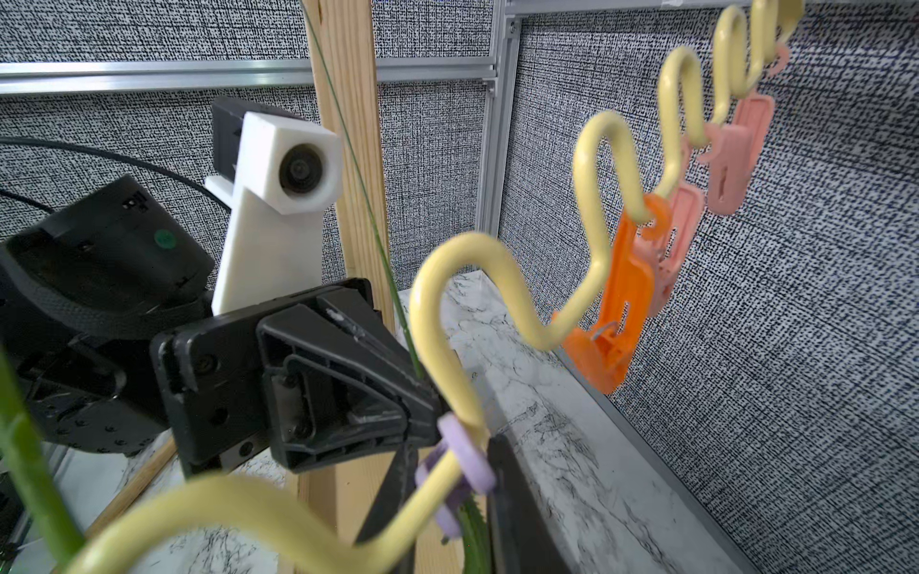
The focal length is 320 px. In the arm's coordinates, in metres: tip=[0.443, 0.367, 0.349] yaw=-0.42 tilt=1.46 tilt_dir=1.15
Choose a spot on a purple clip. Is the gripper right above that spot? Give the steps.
Purple clip: at (472, 461)
Spot straight below the gripper: (450, 461)
Gap right in the picture ~ 0.004 m
Gap up in the picture ~ -0.015 m
Picture right, in the arm's axes = (cos(yaw), sin(yaw)) = (cos(-0.42), sin(-0.42)) = (0.913, -0.408)
Picture up, in the arm's axes = (-sin(yaw), cos(yaw)) = (0.408, 0.913)
Move = gap right * picture right + gap up * picture up = 0.004 * (0.913, -0.408) + (-0.015) * (0.408, 0.913) = (-0.002, -0.015) m
New position = tip + move = (0.443, 0.367) + (-0.002, -0.015) = (0.441, 0.352) m
Distance to move = sqrt((-0.002)**2 + (-0.015)**2) = 0.015 m
Lined up (within 0.02 m)? 0.015 < 0.02, so yes
